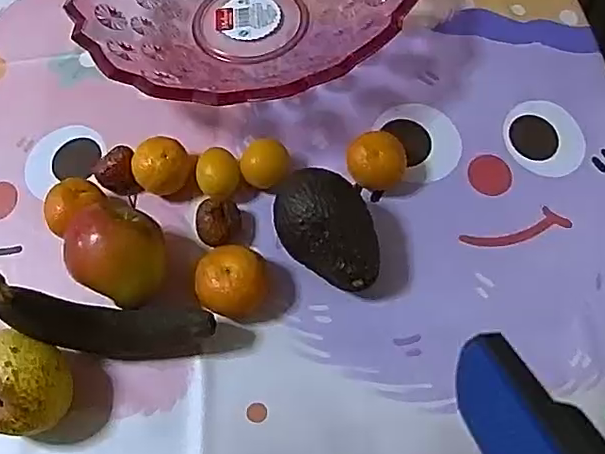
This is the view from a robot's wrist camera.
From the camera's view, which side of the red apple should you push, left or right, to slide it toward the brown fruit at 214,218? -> Left.
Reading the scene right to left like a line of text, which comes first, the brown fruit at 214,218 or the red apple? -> The brown fruit.
